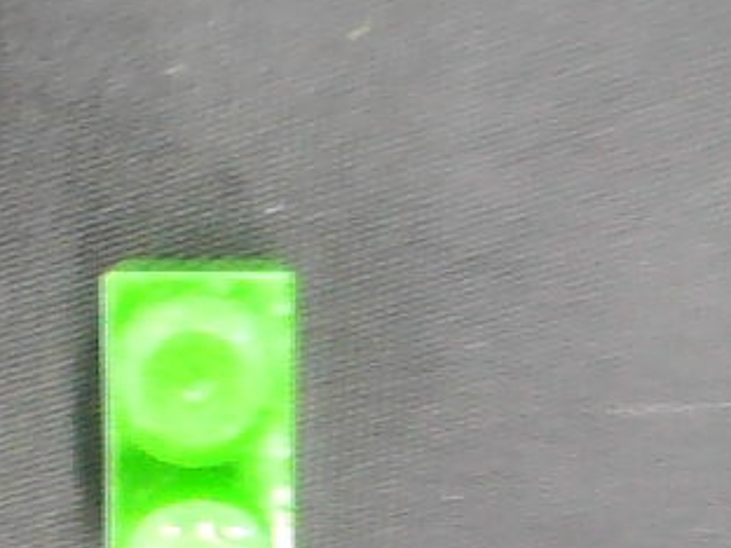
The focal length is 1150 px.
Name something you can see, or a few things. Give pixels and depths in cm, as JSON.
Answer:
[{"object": "green block", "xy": [200, 427], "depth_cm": 17.6}]

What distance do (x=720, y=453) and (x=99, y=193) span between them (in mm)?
120

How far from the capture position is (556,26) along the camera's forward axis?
210 millimetres

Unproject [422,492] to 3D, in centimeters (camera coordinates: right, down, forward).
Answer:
(1.0, 4.0, 21.2)

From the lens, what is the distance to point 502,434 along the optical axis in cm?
21.3

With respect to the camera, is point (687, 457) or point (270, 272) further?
point (687, 457)

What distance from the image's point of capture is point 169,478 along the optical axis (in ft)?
0.58

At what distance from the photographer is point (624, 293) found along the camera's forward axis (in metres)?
0.21

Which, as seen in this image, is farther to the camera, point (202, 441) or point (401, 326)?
point (401, 326)

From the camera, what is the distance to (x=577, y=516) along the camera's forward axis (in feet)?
0.71

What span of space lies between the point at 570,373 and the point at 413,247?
0.118 feet

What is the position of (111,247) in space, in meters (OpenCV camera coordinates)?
(-0.045, -0.005, 0.204)

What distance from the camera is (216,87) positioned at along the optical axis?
0.20 metres

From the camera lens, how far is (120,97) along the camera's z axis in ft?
0.67

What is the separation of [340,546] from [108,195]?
76 mm

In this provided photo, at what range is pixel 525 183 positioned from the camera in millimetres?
211

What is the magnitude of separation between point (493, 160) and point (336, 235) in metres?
0.03

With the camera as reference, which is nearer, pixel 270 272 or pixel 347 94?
pixel 270 272
